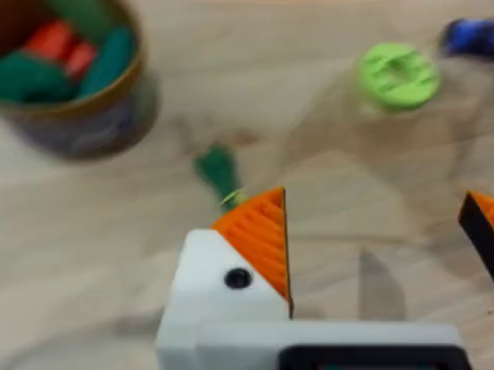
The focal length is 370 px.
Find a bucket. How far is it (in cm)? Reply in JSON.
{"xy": [55, 76], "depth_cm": 29.3}
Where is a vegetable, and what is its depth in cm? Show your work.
Pixel: (216, 170)
Opposite edges: (209, 185), (235, 168)
Size in the image = sqrt((235 - 209)**2 + (185 - 168)**2) = 31 px
Actual size ~ 3.1 cm
Depth = focal length * actual size / size in the image = 370 * 3.1 / 31 = 37.0 cm
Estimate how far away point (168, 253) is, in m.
0.33
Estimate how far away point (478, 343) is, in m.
0.35
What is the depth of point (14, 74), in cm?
28.1
